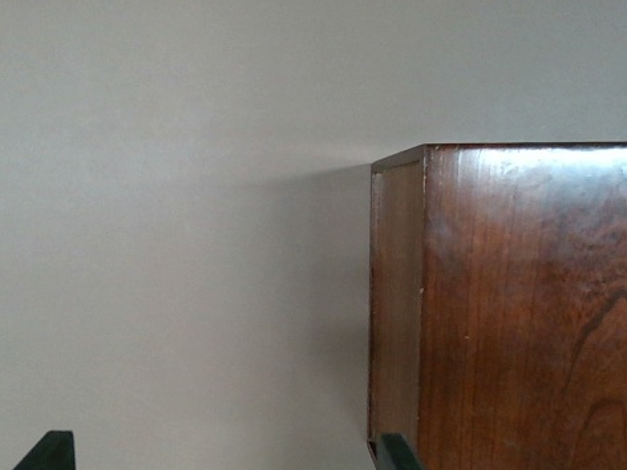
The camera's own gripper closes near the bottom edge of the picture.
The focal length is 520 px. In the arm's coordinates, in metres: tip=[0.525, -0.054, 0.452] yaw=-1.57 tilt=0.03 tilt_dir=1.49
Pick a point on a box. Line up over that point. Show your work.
Box: pixel (545, 341)
Going straight down, the gripper lands at: (261, 285)
Offset right in the image ≈ 0.229 m
Offset up in the image ≈ -0.022 m
Image right, in the arm's axes = (cos(yaw), sin(yaw)) = (cos(-1.57), sin(-1.57)) = (0.001, -1.000)
Image up, in the arm's axes = (-sin(yaw), cos(yaw)) = (1.000, 0.001)
Move = offset right × image right + offset up × image up = 0.229 × (0.001, -1.000) + (-0.022) × (1.000, 0.001) = (-0.022, -0.229) m
New position = tip + move = (0.525, -0.054) + (-0.022, -0.229) = (0.503, -0.283) m
Distance to move = √((-0.022)² + (-0.229)²) = 0.230 m
Lined up before moving (within 0.02 m)? 0.230 ≥ 0.02, so no
